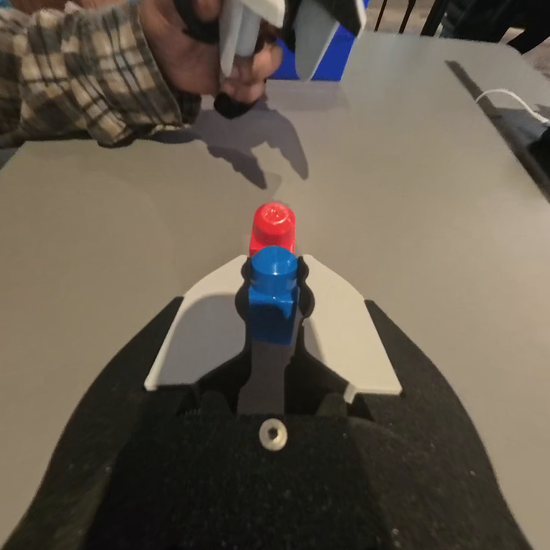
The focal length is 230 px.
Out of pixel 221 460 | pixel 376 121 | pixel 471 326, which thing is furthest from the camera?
pixel 376 121

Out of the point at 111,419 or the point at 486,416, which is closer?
the point at 111,419

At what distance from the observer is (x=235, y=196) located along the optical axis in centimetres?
23.2

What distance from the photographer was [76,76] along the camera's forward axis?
212mm

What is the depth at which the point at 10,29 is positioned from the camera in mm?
213

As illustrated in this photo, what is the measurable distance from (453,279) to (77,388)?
293 mm

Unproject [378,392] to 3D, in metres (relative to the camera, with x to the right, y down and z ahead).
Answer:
(0.028, 0.031, 0.062)

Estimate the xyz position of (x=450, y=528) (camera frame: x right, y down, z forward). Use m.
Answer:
(0.029, 0.042, 0.038)

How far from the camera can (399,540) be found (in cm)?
3.7

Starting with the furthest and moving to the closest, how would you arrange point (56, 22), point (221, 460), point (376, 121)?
point (376, 121)
point (56, 22)
point (221, 460)

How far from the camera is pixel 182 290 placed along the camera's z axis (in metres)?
0.181

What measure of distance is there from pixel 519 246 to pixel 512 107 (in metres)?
0.296

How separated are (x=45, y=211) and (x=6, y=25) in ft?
0.582

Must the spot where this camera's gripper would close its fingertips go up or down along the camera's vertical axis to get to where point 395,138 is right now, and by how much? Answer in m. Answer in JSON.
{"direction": "up", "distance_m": 0.168}

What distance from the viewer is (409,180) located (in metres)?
0.260

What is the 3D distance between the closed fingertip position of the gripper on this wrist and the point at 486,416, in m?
0.173

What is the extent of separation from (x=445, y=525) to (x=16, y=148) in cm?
44.9

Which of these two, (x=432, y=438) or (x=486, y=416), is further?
(x=486, y=416)

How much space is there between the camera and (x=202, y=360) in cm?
6.8

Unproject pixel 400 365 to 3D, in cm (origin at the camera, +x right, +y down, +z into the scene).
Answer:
(3.7, 2.7, 6.8)

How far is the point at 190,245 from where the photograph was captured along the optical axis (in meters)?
0.201

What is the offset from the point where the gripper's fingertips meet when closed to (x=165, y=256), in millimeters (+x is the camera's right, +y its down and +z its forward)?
(-92, -7, 51)

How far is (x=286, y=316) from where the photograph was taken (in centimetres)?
13.3

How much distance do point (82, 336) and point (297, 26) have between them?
264 mm

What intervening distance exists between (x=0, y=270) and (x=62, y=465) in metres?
0.218

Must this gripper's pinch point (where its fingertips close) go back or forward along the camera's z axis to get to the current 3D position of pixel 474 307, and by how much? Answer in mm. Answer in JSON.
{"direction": "forward", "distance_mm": 46}

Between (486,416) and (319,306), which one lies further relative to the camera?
(486,416)
